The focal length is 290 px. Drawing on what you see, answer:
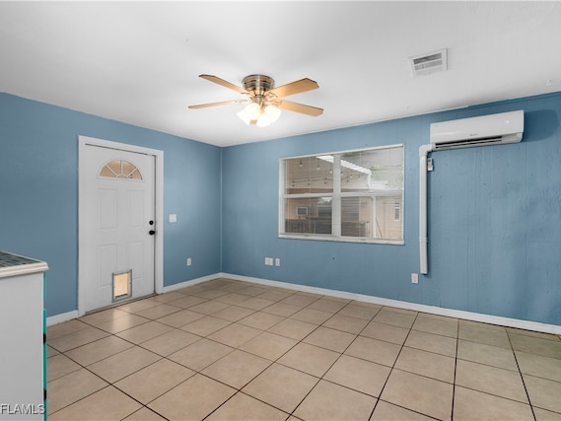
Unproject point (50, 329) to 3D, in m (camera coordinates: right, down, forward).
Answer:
(-2.40, 1.25, 3.12)

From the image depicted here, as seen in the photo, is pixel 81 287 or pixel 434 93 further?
pixel 81 287

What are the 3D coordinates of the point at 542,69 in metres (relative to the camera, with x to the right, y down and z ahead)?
(2.22, -1.19, 2.33)

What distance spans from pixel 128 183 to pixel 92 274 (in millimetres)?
1250

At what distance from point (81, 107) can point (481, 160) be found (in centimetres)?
460

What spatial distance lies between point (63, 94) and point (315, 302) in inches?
147

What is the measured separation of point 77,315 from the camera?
3.46 meters

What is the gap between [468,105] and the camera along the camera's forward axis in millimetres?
3144

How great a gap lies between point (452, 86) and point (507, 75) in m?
0.43

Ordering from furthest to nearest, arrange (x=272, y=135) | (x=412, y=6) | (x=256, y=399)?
(x=272, y=135) > (x=256, y=399) > (x=412, y=6)

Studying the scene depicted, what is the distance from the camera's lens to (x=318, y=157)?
4.40 metres

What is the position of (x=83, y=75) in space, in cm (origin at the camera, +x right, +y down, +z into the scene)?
(-173, -119, 260)

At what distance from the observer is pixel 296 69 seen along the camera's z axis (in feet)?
7.84

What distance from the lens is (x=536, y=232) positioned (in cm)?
286

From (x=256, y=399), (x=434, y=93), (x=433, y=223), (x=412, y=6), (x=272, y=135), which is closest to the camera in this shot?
(x=412, y=6)

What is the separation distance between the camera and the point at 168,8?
1.71 metres

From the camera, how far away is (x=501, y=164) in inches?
119

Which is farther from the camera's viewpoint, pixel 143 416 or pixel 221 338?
pixel 221 338

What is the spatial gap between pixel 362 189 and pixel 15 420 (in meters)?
3.73

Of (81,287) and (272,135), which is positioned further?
(272,135)

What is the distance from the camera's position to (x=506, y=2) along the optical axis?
1.60 metres

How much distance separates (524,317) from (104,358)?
4.10 metres

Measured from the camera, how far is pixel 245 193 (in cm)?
509
